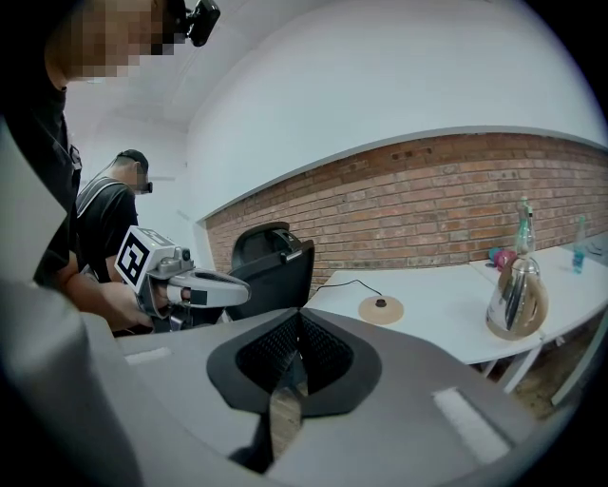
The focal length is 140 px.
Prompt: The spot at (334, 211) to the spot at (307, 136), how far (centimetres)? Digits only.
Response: 49.5

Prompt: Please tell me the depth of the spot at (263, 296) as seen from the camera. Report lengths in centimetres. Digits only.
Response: 46.9

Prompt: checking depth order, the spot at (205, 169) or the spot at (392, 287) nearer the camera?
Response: spot at (392, 287)

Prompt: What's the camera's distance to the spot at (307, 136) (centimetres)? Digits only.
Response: 75.8

